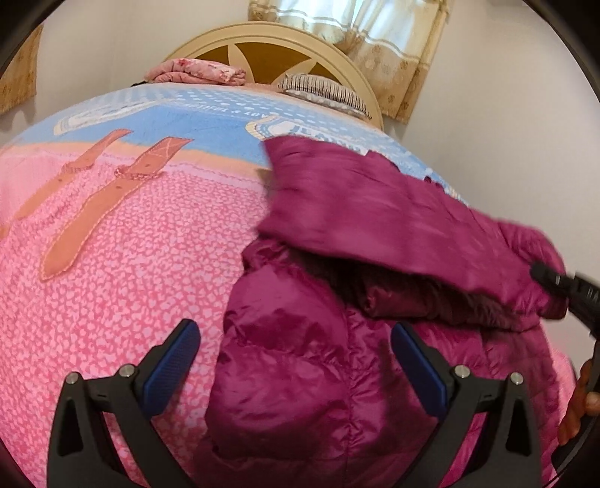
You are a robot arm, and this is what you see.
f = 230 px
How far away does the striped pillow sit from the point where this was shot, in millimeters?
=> 1158 millimeters
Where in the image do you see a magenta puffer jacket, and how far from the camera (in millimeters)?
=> (x=300, y=375), 85 millimeters
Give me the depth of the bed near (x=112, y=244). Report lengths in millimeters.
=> 119 millimeters
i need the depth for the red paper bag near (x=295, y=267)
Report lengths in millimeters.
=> not in frame
